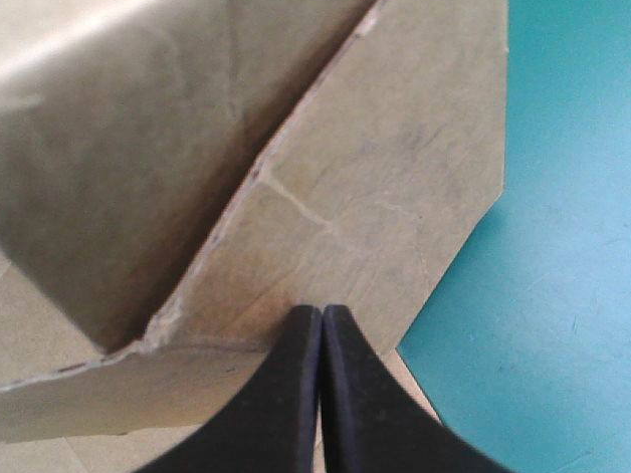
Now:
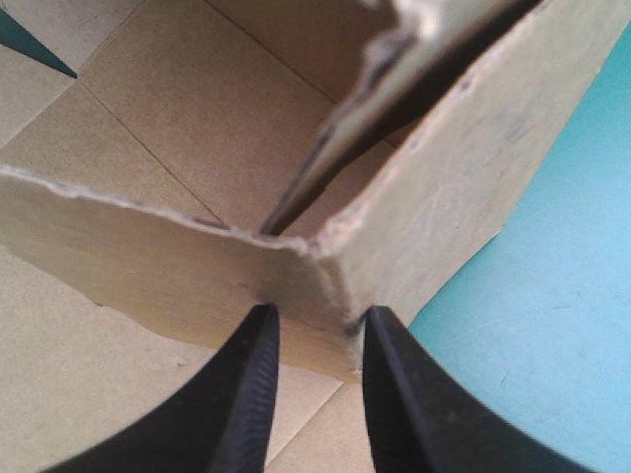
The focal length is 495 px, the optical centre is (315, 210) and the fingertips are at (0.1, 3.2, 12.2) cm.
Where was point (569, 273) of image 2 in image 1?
[610, 208]
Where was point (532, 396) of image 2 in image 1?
[605, 334]
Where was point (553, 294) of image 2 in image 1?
[600, 232]
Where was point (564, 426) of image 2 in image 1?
out of view
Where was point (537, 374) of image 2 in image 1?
[604, 312]
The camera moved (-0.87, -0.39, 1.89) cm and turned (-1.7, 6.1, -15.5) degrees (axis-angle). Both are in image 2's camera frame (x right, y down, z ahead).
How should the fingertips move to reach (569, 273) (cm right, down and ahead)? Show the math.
Match in image 1: (610, 208)
Lens distortion: small
Without the rotation = (610, 208) rotated by (1.7, -6.1, 15.5) degrees = (535, 262)
Parallax in x = 535 - 569 = -34 px
Pixels from centre = 535 - 315 = 220 px
Depth = (focal length * move right - pixels from centre * move ahead) / parallax = (495 * (-0.87) - 220 * 1.89) / (-34) = (-430.65 - 415.8) / (-34) = -846.45 / (-34) = 24.9 cm
Right of the camera: about 12.6 cm
Down from the camera: about 3.1 cm
From the fingertips = (right, down, depth) - fingertips = (12.6, 3.1, 24.9) - (0.1, 3.2, 12.2) = (12.5, -0.1, 12.7) cm
Would the fingertips close on that exact spot? no
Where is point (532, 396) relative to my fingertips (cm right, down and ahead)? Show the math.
Match in image 1: (605, 334)
Lens distortion: small
Without the rotation = (605, 334) rotated by (1.7, -6.1, 15.5) degrees = (498, 375)
Parallax in x = 498 - 532 = -34 px
Pixels from centre = 498 - 315 = 183 px
Depth = (focal length * move right - pixels from centre * move ahead) / parallax = (495 * (-0.87) - 183 * 1.89) / (-34) = (-430.65 - 345.87) / (-34) = -776.52 / (-34) = 22.8 cm
Right of the camera: about 9.9 cm
Down from the camera: about 8.5 cm
From the fingertips = (right, down, depth) - fingertips = (9.9, 8.5, 22.8) - (0.1, 3.2, 12.2) = (9.8, 5.3, 10.6) cm
Would the fingertips close on that exact spot? no
